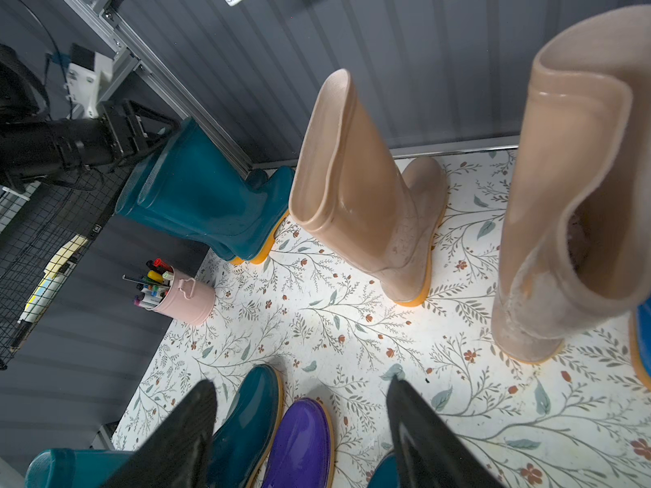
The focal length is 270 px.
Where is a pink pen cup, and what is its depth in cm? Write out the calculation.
Location: (188, 302)
Opposite edges: (168, 291), (210, 312)
Apparent span = sqrt((210 - 168)^2 + (312 - 291)^2) = 47 px
Actual span ≈ 10.3 cm
Depth = focal length * actual span / apparent span = 270 * 10.3 / 47 = 59.2 cm
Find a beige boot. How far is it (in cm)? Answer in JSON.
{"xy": [370, 209], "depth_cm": 25.8}
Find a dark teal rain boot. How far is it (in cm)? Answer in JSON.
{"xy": [242, 441], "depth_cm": 38.7}
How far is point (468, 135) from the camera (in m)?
0.488
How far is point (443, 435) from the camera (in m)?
0.063
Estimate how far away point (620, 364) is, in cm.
26.8
